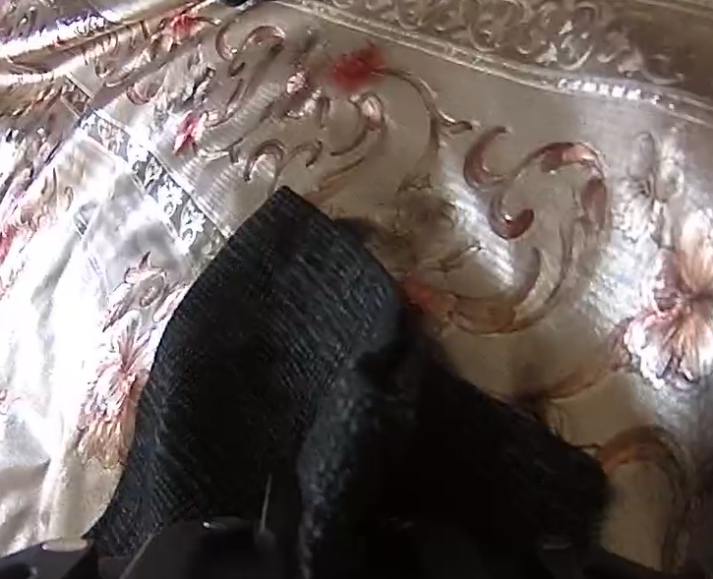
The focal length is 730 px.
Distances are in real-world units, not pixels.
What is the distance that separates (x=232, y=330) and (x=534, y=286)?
0.243 feet

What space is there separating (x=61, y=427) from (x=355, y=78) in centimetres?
19.0

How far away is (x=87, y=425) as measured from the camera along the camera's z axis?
0.25 metres

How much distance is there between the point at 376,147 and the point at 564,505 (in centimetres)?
13.3

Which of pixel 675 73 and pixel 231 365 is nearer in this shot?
pixel 675 73

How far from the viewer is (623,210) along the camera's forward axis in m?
0.14

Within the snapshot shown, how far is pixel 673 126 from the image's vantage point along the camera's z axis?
13.3cm

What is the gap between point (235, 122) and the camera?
28.4 centimetres

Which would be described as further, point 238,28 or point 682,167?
point 238,28

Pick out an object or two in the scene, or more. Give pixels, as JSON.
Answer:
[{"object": "pants", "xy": [289, 343]}]

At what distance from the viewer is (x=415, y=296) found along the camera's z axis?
0.17 m

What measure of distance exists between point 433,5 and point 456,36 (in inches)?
0.91

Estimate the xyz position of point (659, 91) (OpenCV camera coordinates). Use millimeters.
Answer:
(63, -41, 139)

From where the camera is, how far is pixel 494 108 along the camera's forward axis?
7.53 inches

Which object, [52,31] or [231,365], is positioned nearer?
[231,365]

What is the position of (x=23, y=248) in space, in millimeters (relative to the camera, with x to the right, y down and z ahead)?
(-215, -28, 440)

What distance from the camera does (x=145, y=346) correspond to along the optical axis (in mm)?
251

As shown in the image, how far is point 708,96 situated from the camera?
128 millimetres
